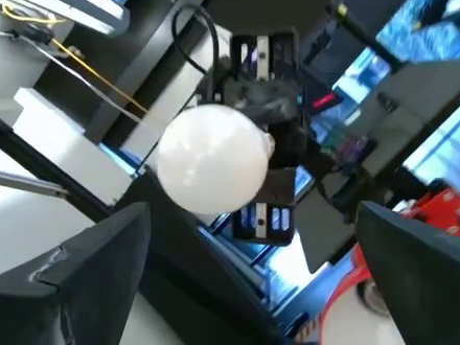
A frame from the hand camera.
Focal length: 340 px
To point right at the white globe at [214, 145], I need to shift 14 mm left and 4 mm up.
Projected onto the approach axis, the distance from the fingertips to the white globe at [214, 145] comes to 57 mm.
